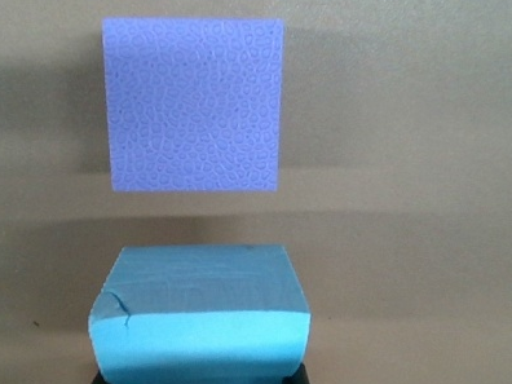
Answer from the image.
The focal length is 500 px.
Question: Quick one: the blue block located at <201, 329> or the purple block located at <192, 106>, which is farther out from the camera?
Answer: The farther one is the purple block.

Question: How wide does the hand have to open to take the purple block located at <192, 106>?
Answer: Around 5.8 centimeters, I'd say.

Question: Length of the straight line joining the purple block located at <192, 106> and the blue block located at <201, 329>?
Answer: Best guess: 7.2 centimeters.

